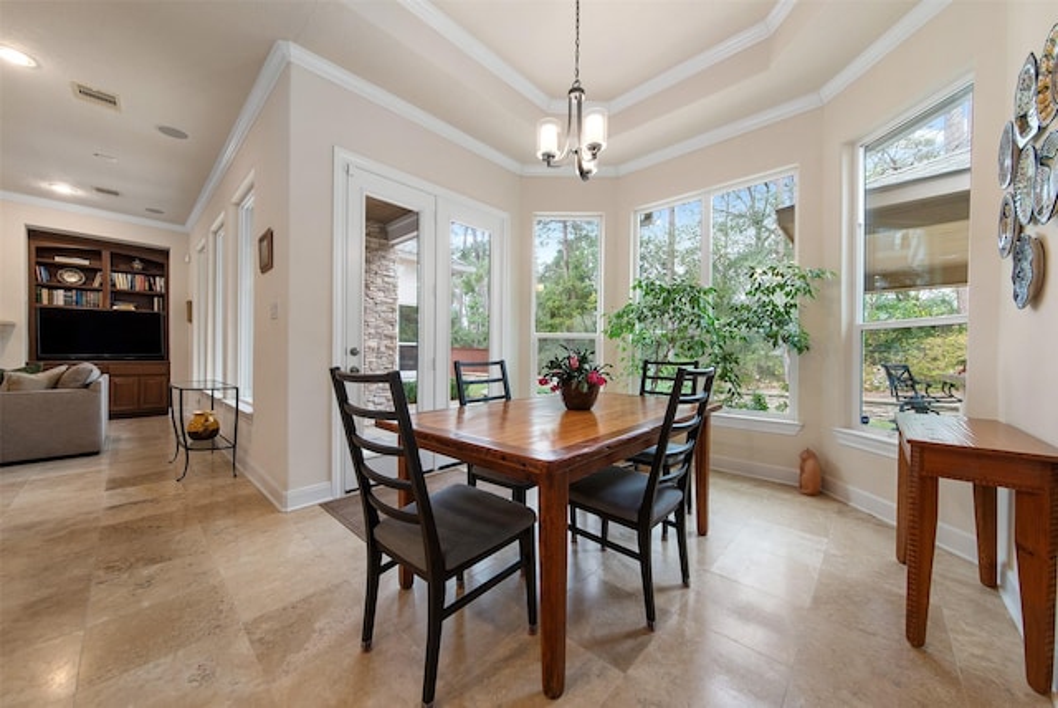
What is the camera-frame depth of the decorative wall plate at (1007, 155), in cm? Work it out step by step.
Opposite edges: (1008, 122), (1007, 188)
True span parallel to the image plane ≈ 29.1 cm
Span in the image = sqrt((1008 - 1007)^2 + (188 - 122)^2) = 66 px
Focal length ≈ 400 px
Distance = focal length * true span / span in the image = 400 * 29.1 / 66 = 176.4 cm
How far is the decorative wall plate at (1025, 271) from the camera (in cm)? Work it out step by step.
Opposite edges: (1027, 233), (1027, 308)
True span parallel to the image plane ≈ 30.0 cm
Span in the image = 308 - 233 = 75 px
Distance = focal length * true span / span in the image = 400 * 30.0 / 75 = 160.0 cm
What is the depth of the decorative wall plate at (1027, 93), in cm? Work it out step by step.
Opposite edges: (1027, 54), (1027, 143)
True span parallel to the image plane ≈ 35.8 cm
Span in the image = 143 - 54 = 89 px
Distance = focal length * true span / span in the image = 400 * 35.8 / 89 = 160.9 cm
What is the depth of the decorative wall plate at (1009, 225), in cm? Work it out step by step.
Opposite edges: (1009, 193), (1008, 256)
True span parallel to the image plane ≈ 28.1 cm
Span in the image = sqrt((1009 - 1008)^2 + (256 - 193)^2) = 63 px
Distance = focal length * true span / span in the image = 400 * 28.1 / 63 = 178.4 cm
